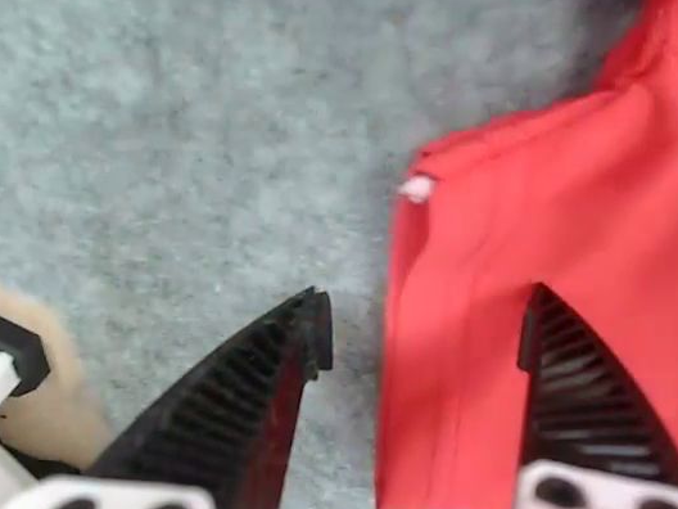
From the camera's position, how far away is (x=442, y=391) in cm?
14.2

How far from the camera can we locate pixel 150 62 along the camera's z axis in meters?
0.112

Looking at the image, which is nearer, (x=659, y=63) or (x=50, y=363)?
(x=659, y=63)

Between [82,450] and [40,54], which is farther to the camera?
[82,450]

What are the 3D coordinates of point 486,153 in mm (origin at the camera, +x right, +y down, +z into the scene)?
(29, -20, 114)

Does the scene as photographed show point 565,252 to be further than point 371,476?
No

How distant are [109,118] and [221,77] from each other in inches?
1.00

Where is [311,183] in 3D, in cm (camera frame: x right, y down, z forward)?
(-0.6, -1.5, 12.2)

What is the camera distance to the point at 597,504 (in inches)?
2.96

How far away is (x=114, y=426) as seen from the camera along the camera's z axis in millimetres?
167

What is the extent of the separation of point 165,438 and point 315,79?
0.224 ft

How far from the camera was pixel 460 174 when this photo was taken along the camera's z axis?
11.5 cm

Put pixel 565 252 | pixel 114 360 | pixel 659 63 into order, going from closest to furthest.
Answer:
pixel 659 63 → pixel 565 252 → pixel 114 360

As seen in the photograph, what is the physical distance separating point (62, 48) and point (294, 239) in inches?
2.32

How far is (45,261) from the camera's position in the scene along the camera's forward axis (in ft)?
0.456

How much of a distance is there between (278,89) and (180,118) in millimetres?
21

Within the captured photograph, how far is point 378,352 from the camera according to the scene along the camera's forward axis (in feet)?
0.472

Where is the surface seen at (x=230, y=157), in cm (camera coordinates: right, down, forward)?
(-2.2, -2.0, 12.1)

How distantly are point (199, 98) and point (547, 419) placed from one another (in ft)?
0.281

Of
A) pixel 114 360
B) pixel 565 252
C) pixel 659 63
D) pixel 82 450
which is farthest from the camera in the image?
pixel 82 450

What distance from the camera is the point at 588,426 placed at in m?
0.088

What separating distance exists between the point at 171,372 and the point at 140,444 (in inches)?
2.66

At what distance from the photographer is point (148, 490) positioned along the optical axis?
0.256 feet
